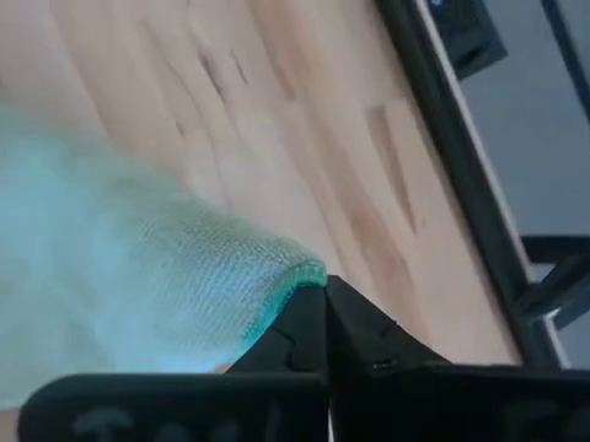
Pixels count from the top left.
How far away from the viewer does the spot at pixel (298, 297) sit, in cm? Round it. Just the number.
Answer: 9
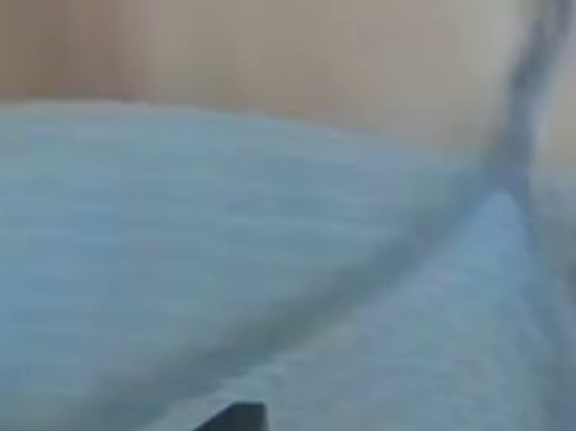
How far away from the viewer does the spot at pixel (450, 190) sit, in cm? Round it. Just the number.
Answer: 21
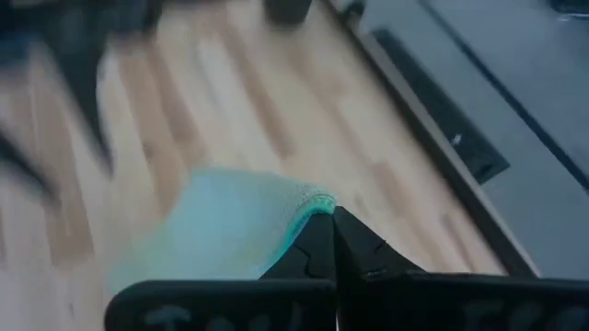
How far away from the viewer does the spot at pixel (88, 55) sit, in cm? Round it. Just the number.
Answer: 17
